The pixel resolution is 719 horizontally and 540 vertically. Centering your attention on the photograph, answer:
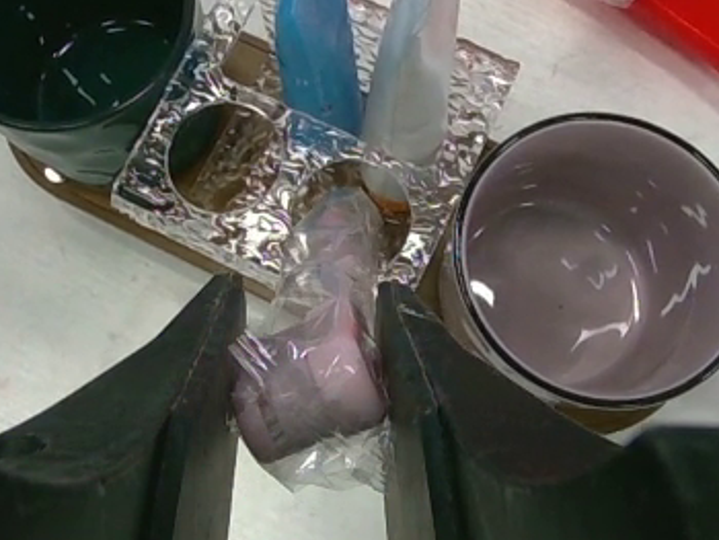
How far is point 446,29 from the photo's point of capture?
0.193 metres

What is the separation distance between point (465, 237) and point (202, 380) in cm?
15.4

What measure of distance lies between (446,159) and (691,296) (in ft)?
0.300

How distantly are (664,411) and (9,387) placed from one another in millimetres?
276

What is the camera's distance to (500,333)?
321 millimetres

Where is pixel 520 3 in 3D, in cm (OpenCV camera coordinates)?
(7.6, -12.6, 37.6)

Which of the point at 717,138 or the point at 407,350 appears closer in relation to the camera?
the point at 407,350

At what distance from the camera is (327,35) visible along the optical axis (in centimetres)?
21.7

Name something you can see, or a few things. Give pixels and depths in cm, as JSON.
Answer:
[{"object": "tubes", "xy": [319, 17], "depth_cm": 20.9}, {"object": "pink toothbrush", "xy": [325, 294], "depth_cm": 14.3}, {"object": "holder", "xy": [210, 150], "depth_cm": 25.8}]

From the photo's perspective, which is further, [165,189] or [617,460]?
[165,189]

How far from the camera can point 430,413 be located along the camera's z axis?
0.286 ft

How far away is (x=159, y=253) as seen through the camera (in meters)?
0.356

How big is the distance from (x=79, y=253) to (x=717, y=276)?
0.256 m

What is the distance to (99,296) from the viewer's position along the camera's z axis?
0.352 meters

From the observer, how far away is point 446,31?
19.4cm

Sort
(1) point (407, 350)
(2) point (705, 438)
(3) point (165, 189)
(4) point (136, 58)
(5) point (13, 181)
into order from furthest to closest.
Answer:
(5) point (13, 181), (4) point (136, 58), (3) point (165, 189), (1) point (407, 350), (2) point (705, 438)

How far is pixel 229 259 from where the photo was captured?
0.255m

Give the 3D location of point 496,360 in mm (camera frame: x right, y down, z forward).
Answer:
(39, 26, 239)
